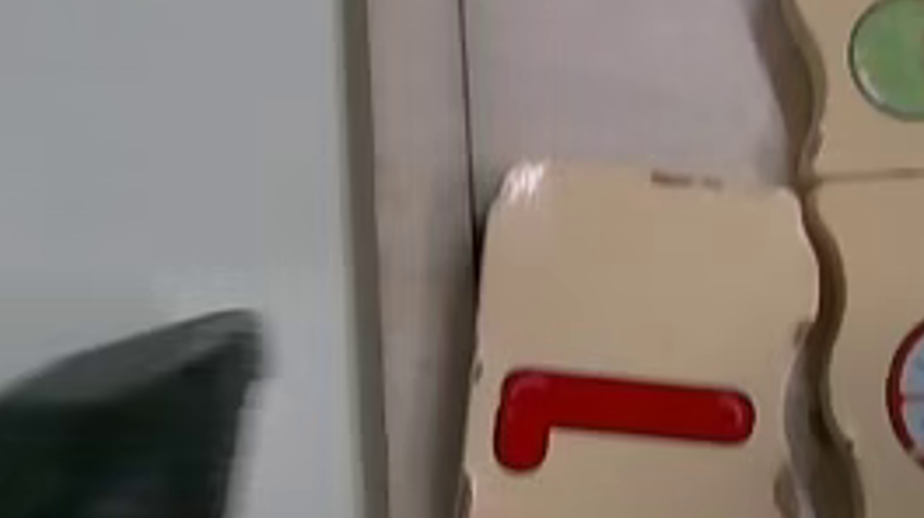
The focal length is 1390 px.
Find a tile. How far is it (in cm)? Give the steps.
Pixel: (649, 299)
Endpoints: (474, 378), (781, 407)
Size in pixels = √((781 - 474)² + (407 - 378)²) = 308 px
True size ≈ 2.5 cm
Depth = focal length × true size / size in pixels = 1390 × 2.5 / 308 = 11.3 cm
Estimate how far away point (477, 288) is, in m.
0.118
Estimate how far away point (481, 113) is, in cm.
12.0
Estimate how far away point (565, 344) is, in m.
0.116
